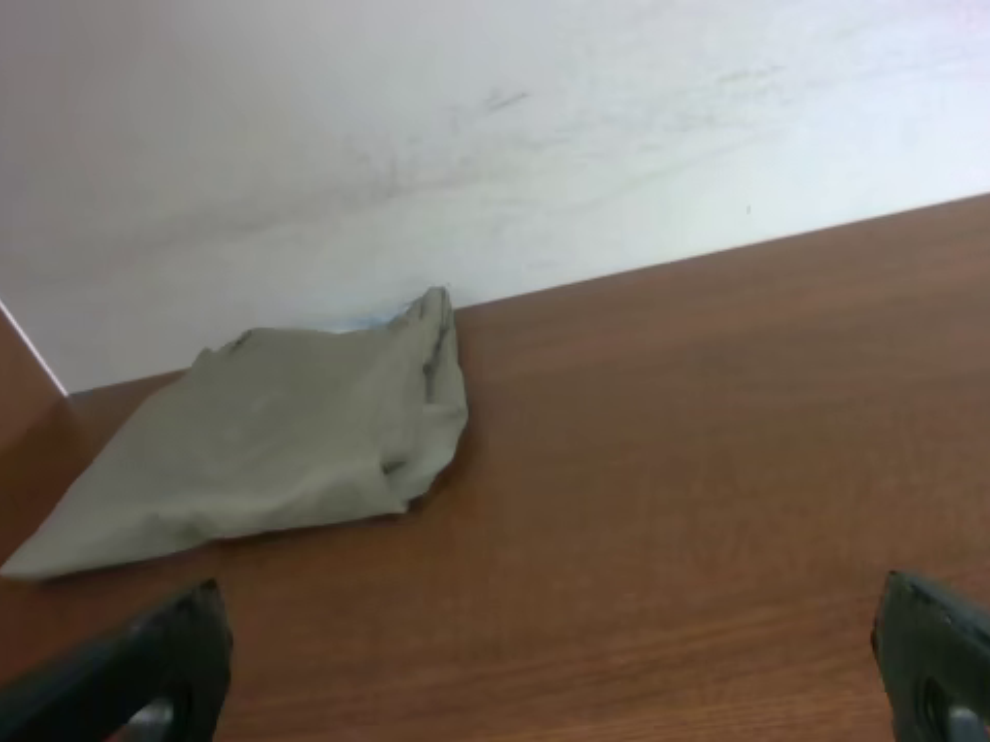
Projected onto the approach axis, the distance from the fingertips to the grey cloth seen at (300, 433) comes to 0.329 metres.
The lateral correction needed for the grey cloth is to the left.
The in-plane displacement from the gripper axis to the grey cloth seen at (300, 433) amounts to 0.180 metres to the left and 0.171 metres down.
